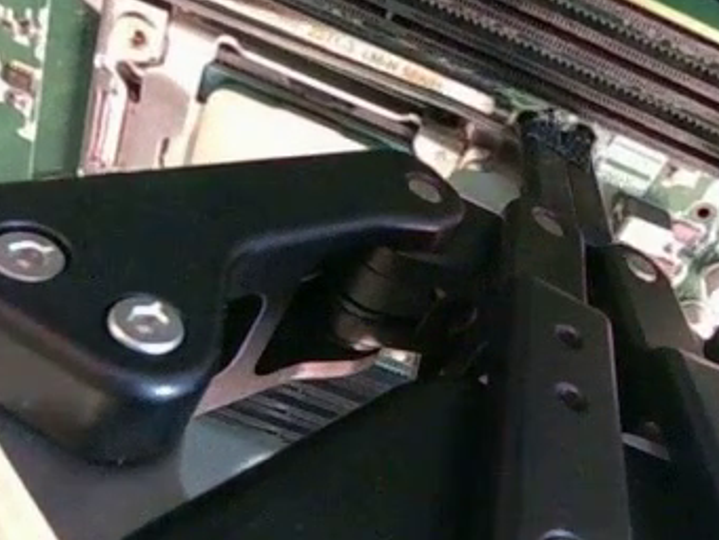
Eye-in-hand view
Is the point at 7,89 at less than 35 cm from the camera? Write 1 for yes and 0 for no. 1
i need the depth for the point at 547,11 ~13.6 cm
Is the gap between the camera and the point at 500,412 smaller than 5 cm? Write 1 for yes and 0 for no. 0
Would you say the point at 171,435 or the point at 182,81 is farther from the camera? the point at 182,81
What distance is the point at 623,528 from the camera at? ~6.9 cm
